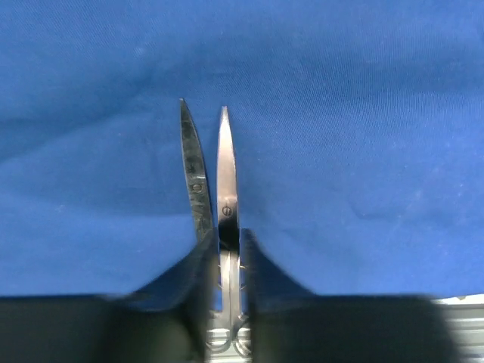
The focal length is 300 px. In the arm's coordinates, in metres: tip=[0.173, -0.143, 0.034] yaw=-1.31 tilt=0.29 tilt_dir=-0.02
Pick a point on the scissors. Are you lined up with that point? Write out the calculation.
Scissors: at (204, 222)
Spot straight below the gripper: (230, 232)
Gap right in the image ~ -0.013 m
Gap up in the image ~ -0.008 m (measured in the arm's xy plane; from this camera angle, the point appears above the landing spot)
Image right, in the arm's axes = (cos(yaw), sin(yaw)) = (cos(-1.31), sin(-1.31)) = (0.258, -0.966)
Image up, in the arm's axes = (-sin(yaw), cos(yaw)) = (0.966, 0.258)
Move = gap right * image right + gap up * image up = -0.013 * (0.258, -0.966) + (-0.008) * (0.966, 0.258) = (-0.011, 0.010) m
Goal = tip + move = (0.173, -0.143) + (-0.011, 0.010) = (0.162, -0.133) m
Distance to move = sqrt((-0.011)**2 + 0.010**2) = 0.015 m
Lined up (within 0.02 m)? 0.015 < 0.02, so yes
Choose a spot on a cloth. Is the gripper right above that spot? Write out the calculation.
Cloth: at (352, 97)
Spot straight below the gripper: (230, 232)
Gap right in the image ~ 0.056 m
Gap up in the image ~ 0.063 m
Image right, in the arm's axes = (cos(yaw), sin(yaw)) = (cos(-1.31), sin(-1.31)) = (0.258, -0.966)
Image up, in the arm's axes = (-sin(yaw), cos(yaw)) = (0.966, 0.258)
Move = gap right * image right + gap up * image up = 0.056 * (0.258, -0.966) + 0.063 * (0.966, 0.258) = (0.075, -0.038) m
Goal = tip + move = (0.173, -0.143) + (0.075, -0.038) = (0.248, -0.181) m
Distance to move = sqrt(0.075**2 + (-0.038)**2) = 0.084 m
Lined up (within 0.02 m)? 0.084 >= 0.02, so no
